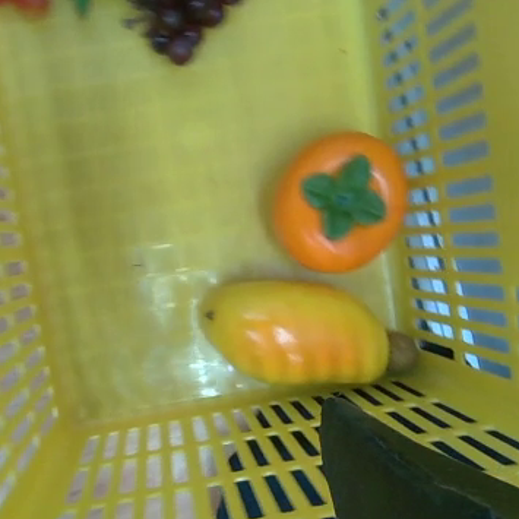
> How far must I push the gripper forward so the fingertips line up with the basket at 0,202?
approx. 20.7 centimetres
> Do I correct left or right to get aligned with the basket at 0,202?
left
